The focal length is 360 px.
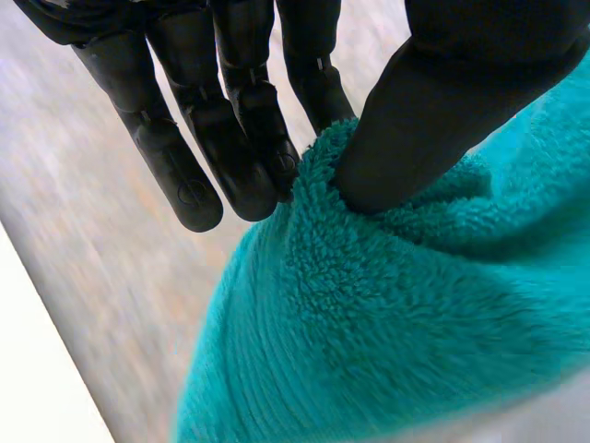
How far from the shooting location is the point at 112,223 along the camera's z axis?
590 mm

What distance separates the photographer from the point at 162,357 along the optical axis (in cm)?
55.8

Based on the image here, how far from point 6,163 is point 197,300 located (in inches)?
15.84

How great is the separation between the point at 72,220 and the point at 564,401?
744 mm

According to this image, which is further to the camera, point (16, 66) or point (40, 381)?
point (16, 66)

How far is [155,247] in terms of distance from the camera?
1.914 ft

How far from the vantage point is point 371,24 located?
63.6cm

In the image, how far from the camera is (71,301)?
57.3 cm

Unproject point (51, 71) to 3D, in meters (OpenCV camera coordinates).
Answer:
(-0.428, -0.268, 0.628)

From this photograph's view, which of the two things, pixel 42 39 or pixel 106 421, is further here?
pixel 42 39

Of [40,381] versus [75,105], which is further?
[75,105]

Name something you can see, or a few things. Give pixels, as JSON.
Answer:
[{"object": "fluffy cloth", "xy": [387, 314]}]

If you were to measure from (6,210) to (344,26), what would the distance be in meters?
0.66

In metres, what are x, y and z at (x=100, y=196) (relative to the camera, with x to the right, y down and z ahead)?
(-0.325, -0.047, 0.597)

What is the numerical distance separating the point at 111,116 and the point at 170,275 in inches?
11.52

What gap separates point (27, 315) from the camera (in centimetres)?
55.6

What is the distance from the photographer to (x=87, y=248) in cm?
58.5

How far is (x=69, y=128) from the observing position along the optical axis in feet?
2.01
